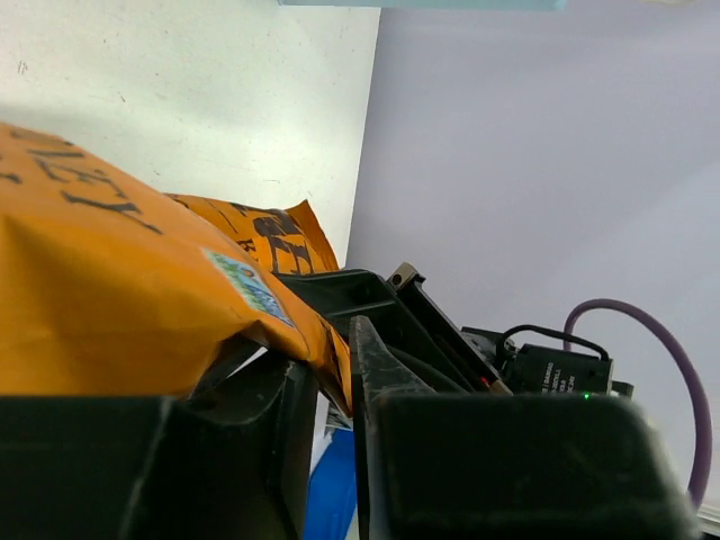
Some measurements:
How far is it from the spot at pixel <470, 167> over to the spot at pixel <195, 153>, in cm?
60.2 centimeters
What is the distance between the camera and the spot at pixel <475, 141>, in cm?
82.6 centimeters
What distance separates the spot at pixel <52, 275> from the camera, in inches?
3.7 inches
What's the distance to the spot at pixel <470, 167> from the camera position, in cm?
83.7 centimeters
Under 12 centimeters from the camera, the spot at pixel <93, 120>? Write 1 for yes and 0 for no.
0
